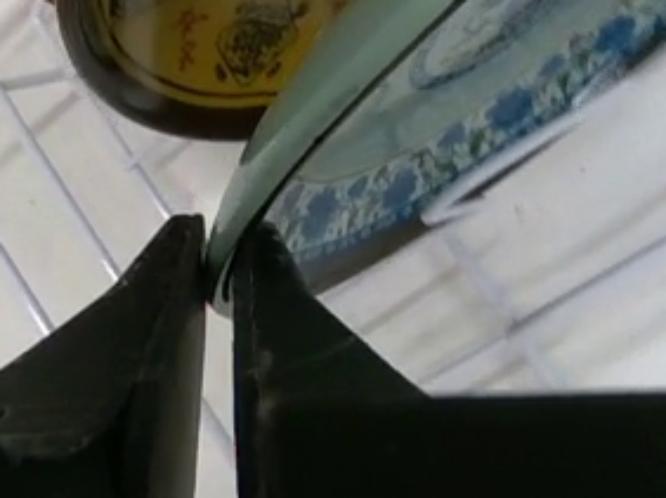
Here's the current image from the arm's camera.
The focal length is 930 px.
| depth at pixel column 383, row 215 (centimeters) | 19.8 |
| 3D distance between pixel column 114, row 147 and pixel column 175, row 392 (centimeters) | 18.1 |
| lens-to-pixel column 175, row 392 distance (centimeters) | 9.9 |
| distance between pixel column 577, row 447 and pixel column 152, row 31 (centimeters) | 12.7 |
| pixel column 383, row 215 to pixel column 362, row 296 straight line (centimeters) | 6.3 |
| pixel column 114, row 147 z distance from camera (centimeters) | 26.8 |
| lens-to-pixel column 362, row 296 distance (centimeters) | 25.8 |
